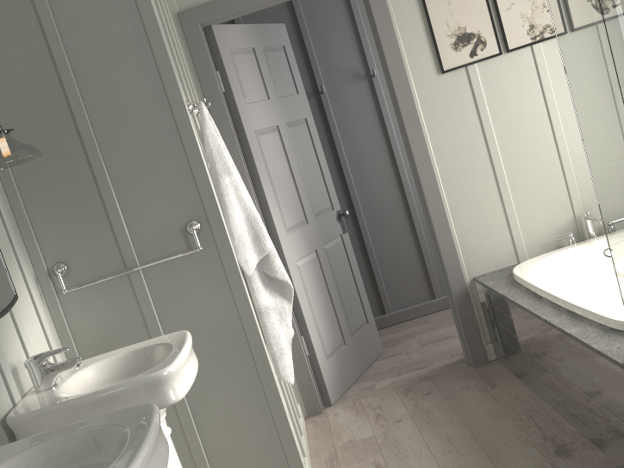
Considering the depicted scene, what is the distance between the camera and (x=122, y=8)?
2825 mm

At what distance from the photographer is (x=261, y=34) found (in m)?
4.32

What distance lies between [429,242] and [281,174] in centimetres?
158

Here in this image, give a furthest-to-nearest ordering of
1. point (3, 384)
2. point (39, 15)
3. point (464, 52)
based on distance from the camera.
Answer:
point (464, 52)
point (39, 15)
point (3, 384)

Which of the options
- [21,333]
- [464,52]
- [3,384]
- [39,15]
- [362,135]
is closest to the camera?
[3,384]

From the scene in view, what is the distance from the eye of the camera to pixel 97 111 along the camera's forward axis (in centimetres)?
286

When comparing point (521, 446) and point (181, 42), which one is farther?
point (181, 42)

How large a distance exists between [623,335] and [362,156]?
2.88m

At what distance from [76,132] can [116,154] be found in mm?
173

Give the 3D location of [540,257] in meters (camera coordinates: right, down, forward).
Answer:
(1.15, 0.12, 3.90)

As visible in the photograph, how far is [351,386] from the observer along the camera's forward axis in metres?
4.36

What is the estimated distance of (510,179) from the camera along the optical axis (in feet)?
13.2

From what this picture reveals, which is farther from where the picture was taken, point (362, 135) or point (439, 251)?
point (362, 135)

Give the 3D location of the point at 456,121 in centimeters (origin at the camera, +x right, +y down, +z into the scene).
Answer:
(73, -57, 397)

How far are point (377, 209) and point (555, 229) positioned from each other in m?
1.50

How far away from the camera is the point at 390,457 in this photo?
10.8 ft

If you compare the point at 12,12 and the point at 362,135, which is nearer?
the point at 12,12

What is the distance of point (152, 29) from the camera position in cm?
283

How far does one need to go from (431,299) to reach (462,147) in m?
1.68

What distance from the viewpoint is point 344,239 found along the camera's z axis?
184 inches

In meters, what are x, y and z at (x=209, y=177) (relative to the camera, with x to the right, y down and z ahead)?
(-0.39, -0.21, 2.90)

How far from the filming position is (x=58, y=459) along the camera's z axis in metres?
1.81

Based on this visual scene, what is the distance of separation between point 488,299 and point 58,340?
211 centimetres
